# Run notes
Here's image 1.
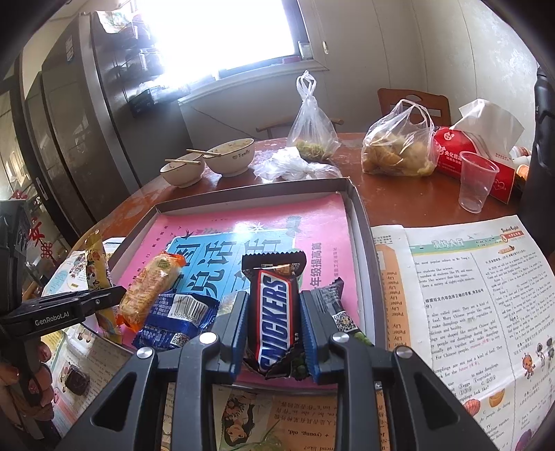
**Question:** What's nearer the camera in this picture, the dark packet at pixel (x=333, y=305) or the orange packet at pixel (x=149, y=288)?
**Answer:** dark packet

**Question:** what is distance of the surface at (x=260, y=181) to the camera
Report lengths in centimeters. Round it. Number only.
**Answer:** 39

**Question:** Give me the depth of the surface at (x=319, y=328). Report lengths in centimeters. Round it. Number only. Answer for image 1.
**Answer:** 8

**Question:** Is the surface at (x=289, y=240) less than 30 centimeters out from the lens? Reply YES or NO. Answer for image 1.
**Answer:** YES

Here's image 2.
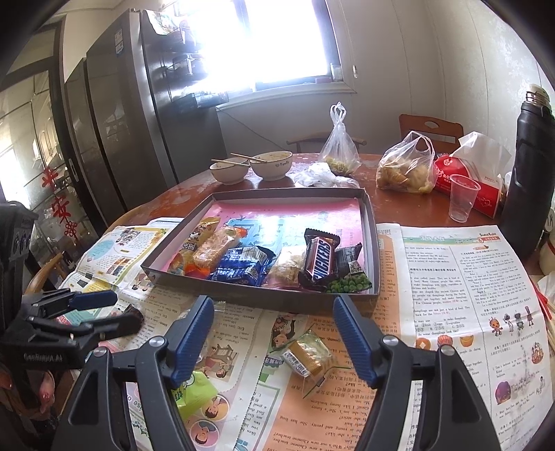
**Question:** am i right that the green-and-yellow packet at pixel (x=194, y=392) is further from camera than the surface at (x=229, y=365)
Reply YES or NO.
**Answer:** NO

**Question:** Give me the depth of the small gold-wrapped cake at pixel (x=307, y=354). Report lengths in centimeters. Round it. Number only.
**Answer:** 15

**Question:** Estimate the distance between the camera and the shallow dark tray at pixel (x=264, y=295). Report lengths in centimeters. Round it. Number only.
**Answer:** 21

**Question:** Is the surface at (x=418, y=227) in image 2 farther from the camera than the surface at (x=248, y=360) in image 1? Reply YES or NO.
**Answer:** YES

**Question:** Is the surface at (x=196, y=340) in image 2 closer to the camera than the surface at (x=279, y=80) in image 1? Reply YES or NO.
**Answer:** YES

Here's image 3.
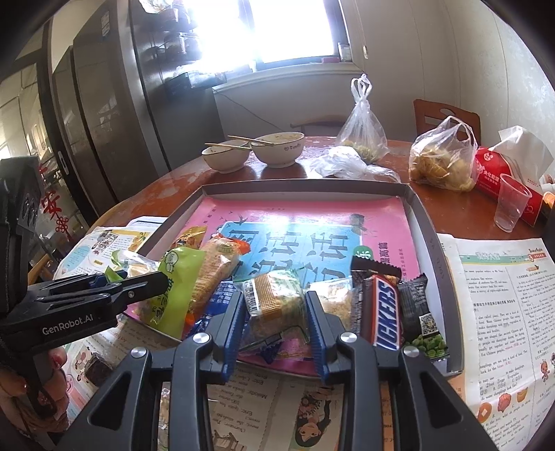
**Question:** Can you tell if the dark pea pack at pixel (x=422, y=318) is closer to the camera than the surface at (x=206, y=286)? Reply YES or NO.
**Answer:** YES

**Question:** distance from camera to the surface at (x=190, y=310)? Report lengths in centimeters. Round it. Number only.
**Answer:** 15

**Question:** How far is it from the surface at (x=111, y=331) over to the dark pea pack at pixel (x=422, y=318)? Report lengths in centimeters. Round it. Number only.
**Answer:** 29

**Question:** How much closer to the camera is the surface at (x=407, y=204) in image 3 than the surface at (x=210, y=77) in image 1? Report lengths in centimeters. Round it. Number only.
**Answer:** 74

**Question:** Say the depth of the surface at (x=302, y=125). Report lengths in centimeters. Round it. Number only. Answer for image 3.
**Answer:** 110

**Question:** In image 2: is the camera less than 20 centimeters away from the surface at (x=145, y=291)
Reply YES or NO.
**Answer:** NO

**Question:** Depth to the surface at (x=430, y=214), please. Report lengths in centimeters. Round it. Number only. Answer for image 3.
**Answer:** 24

